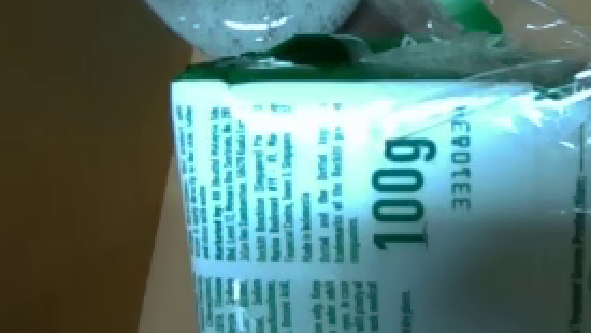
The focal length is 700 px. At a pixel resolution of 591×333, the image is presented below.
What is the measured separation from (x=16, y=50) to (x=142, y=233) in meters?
0.07

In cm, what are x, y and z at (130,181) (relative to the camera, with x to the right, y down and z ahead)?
(-5.0, 0.4, 23.3)

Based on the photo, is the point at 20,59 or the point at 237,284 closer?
the point at 237,284

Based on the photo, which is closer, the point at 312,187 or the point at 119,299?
the point at 312,187

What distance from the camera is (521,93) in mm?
61

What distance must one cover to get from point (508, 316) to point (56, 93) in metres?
0.17

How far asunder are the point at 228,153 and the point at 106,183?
0.537 feet

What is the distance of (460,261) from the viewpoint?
6.5cm

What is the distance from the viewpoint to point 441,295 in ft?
0.22

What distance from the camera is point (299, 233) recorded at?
0.07 m

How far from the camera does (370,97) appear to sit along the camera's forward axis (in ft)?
0.21

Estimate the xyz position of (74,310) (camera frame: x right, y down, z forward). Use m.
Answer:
(-0.062, 0.042, 0.220)

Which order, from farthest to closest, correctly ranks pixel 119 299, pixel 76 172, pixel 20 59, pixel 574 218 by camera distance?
pixel 119 299
pixel 76 172
pixel 20 59
pixel 574 218

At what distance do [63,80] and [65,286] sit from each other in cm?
5.9

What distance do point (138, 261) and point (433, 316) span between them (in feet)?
0.61

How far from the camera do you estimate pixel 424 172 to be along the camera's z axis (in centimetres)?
6.4

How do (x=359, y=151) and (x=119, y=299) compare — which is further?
(x=119, y=299)

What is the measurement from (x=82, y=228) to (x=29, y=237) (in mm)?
19

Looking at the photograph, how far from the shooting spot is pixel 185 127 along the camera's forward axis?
0.07 metres

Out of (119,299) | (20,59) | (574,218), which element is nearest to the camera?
(574,218)

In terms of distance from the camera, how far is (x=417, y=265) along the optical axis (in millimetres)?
66

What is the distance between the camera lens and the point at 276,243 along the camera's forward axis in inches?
2.75

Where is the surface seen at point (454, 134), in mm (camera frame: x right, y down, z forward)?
(15, -3, 63)
